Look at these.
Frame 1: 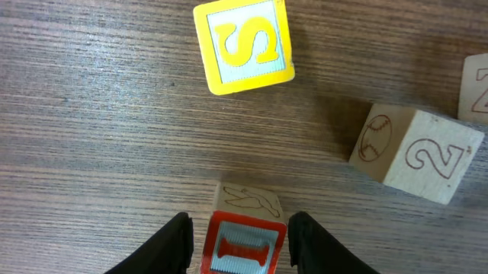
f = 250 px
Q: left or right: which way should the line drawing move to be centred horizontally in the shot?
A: Left
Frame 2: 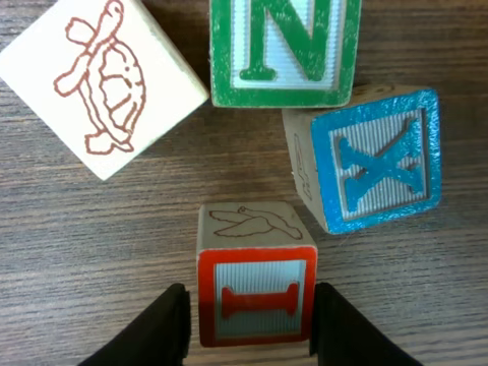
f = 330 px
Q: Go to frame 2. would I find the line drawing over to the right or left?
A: Left
